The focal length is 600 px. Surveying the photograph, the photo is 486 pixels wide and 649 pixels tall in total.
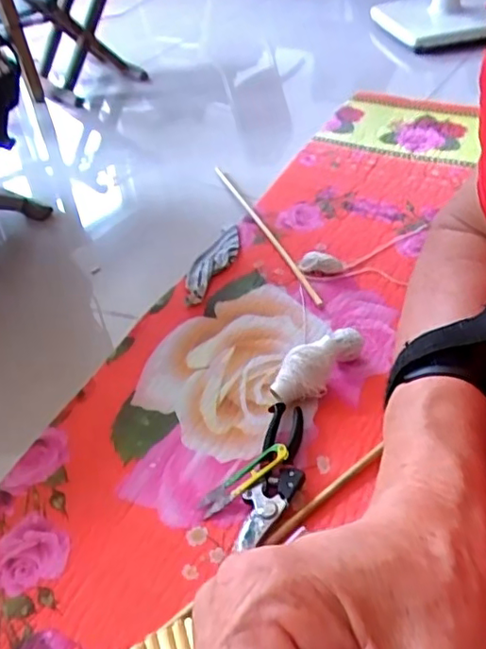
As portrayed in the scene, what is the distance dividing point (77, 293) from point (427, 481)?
4.107 ft

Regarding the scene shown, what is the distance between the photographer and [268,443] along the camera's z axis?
73.2 centimetres

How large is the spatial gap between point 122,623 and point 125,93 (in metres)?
1.70

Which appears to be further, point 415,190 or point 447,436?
point 415,190

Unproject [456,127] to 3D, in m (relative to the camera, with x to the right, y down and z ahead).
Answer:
(0.496, -0.458, 1.407)

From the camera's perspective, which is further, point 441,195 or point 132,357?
point 441,195

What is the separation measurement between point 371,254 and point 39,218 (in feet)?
2.14

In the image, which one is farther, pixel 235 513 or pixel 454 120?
pixel 454 120

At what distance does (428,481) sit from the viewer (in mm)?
209

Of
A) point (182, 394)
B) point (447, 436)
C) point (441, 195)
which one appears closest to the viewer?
point (447, 436)

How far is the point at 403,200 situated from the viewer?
116.5 cm

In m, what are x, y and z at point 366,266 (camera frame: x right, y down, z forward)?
(0.206, -0.096, 1.006)

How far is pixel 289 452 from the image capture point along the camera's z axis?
0.70 metres

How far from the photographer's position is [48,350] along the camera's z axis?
1.36m

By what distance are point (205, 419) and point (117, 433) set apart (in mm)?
112

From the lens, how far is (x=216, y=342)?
2.896ft

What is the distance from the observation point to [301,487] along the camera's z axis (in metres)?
0.69

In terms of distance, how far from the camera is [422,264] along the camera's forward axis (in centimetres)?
34.6

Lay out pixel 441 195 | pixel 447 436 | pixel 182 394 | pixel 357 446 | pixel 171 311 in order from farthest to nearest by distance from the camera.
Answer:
pixel 441 195
pixel 171 311
pixel 182 394
pixel 357 446
pixel 447 436

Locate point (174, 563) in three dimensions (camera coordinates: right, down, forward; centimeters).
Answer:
(-7.3, 25.4, 63.6)

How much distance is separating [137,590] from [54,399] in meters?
0.88

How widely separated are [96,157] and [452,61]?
3.867ft

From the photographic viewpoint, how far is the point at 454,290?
31.8 cm
